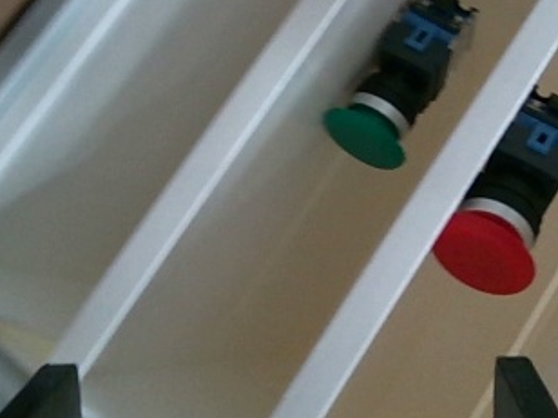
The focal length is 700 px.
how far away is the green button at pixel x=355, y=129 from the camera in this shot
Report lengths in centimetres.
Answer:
28.9 centimetres
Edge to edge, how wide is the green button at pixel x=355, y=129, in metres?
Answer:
0.038 metres
